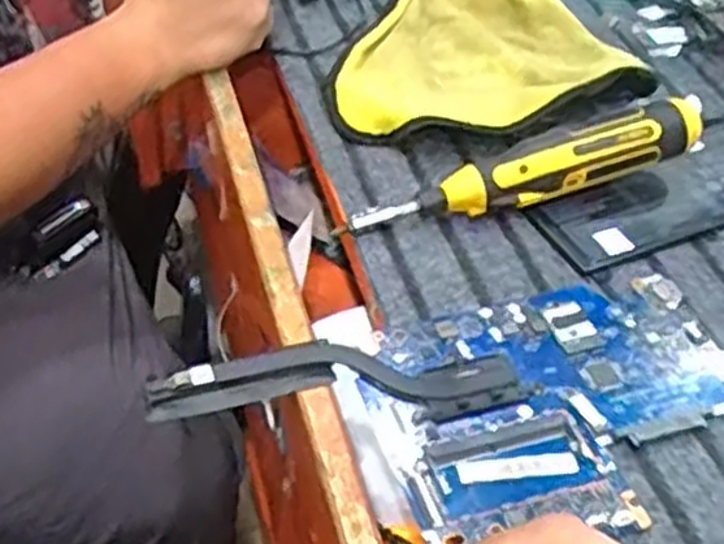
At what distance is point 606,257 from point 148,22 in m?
0.34

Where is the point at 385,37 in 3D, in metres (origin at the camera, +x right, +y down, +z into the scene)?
(0.017, -0.173, 0.685)

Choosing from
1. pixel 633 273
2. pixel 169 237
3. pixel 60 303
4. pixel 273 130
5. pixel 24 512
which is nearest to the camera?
pixel 633 273

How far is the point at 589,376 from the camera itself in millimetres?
465

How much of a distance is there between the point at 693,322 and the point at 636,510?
126 millimetres

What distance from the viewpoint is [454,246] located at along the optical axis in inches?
21.03

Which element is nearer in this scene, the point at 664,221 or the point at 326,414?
the point at 326,414

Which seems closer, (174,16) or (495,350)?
(495,350)

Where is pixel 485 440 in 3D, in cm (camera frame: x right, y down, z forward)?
(5.7, 7.8, 43.2)

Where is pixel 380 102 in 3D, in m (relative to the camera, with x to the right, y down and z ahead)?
(0.012, -0.112, 0.613)

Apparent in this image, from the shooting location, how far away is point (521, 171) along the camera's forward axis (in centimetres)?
53.5

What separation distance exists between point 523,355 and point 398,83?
0.24 metres

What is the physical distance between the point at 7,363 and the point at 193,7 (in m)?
0.28

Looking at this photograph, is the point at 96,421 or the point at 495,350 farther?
the point at 96,421

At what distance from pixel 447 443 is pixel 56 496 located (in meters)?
0.31

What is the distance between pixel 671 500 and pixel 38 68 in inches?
17.97

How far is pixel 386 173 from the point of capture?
0.57 m

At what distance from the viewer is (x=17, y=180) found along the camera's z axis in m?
0.60

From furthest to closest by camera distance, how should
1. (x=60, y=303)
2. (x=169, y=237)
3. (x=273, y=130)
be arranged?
(x=169, y=237), (x=273, y=130), (x=60, y=303)

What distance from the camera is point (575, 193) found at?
557 mm

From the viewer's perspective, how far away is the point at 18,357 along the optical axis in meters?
0.65

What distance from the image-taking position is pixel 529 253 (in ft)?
1.75

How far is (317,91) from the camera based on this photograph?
641mm
